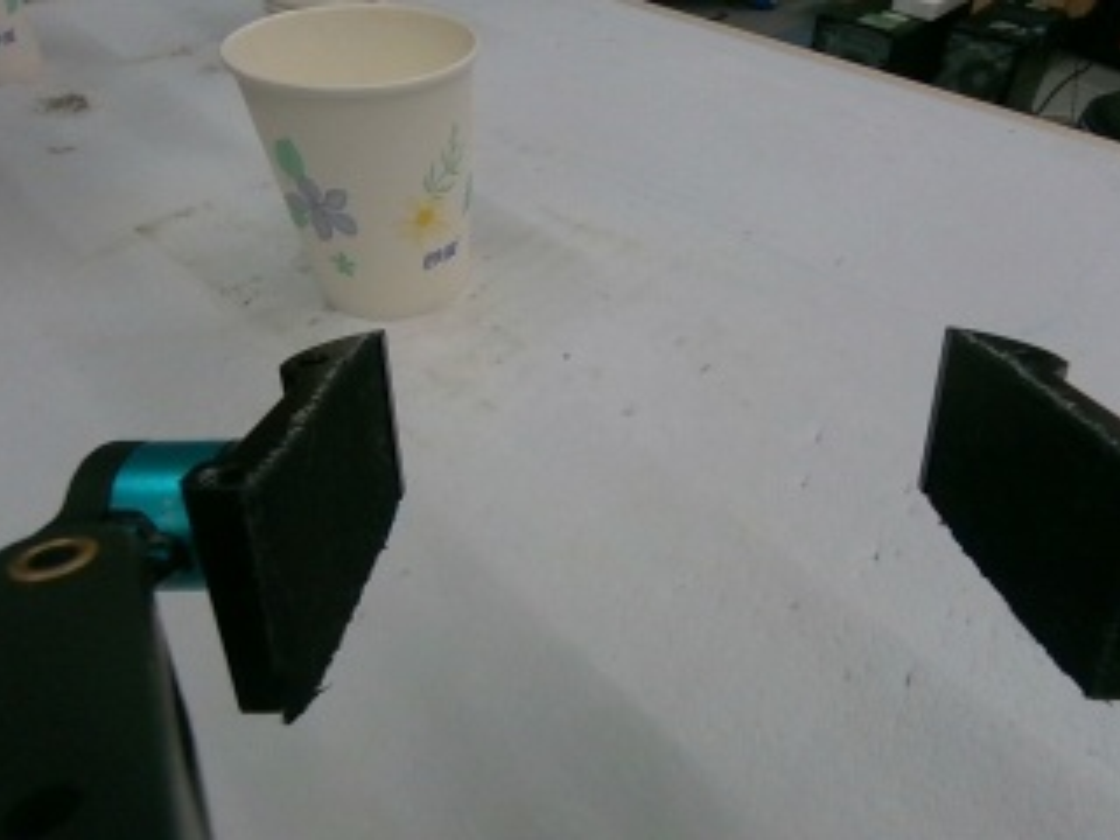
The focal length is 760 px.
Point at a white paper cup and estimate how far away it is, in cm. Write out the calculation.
Location: (372, 155)
Opposite edges: (271, 161), (470, 161)
Size in the image = 470 - 271 = 199 px
Actual size ≈ 5.7 cm
Depth = focal length * actual size / size in the image = 760 * 5.7 / 199 = 21.8 cm
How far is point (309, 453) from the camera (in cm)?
8.5
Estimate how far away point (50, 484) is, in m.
0.200
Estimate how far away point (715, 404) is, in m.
0.230
